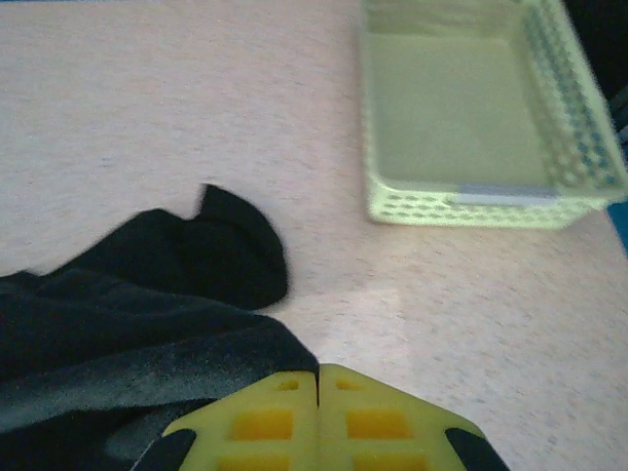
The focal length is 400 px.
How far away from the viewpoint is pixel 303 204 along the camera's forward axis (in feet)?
1.282

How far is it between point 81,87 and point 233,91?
168mm

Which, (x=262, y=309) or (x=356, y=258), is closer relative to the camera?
(x=262, y=309)

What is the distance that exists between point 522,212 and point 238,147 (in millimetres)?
278

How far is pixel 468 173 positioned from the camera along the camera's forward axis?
41.0cm

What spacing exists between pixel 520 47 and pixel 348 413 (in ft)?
1.739

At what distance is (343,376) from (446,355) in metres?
0.282

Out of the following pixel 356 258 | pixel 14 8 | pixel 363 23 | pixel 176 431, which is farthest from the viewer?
pixel 14 8

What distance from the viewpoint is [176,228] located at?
1.099 ft

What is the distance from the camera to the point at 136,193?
38.8 centimetres

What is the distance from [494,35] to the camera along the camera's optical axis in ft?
1.615

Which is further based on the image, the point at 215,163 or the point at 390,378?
the point at 215,163

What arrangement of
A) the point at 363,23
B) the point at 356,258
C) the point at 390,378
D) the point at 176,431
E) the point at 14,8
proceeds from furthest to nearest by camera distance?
the point at 14,8, the point at 363,23, the point at 356,258, the point at 390,378, the point at 176,431

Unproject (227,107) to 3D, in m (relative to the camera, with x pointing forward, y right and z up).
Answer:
(0.438, -0.094, 0.140)

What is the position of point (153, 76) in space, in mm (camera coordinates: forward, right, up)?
(453, -182, 181)

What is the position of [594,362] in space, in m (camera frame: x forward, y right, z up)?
(0.338, 0.238, -0.108)

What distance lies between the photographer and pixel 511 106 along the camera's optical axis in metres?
0.452

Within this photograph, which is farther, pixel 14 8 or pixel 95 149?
pixel 14 8

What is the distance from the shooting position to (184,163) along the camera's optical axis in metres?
0.404

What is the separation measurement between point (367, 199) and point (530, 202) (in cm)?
14.4

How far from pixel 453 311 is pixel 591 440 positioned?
0.139 meters

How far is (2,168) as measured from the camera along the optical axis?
0.393 metres

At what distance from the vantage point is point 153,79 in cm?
45.1
